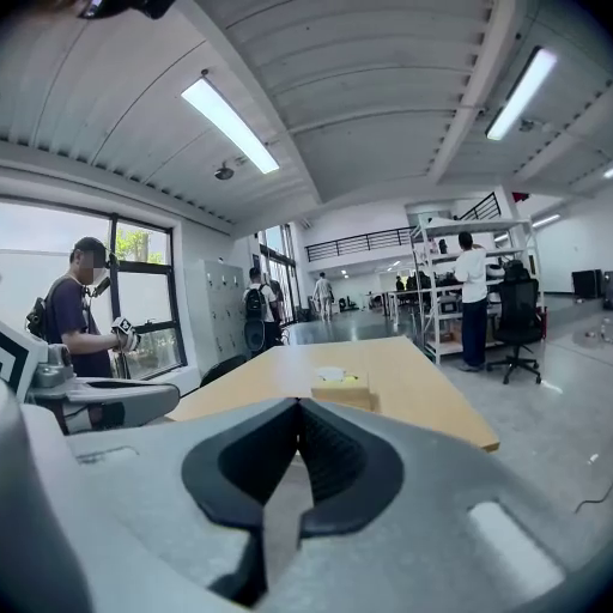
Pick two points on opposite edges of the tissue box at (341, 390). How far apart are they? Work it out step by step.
True size ≈ 15.3 cm
Edge pixels: (311, 388), (370, 392)
Size in the image = sqrt((370 - 311)^2 + (392 - 388)^2) = 59 px
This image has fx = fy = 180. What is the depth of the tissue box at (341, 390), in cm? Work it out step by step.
Depth = focal length * true size / size in the image = 180 * 15.3 / 59 = 46.7 cm
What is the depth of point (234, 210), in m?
2.61
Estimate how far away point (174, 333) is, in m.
2.24
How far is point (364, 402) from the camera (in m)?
0.42
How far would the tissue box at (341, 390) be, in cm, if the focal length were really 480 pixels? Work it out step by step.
Depth = focal length * true size / size in the image = 480 * 15.3 / 59 = 124.5 cm
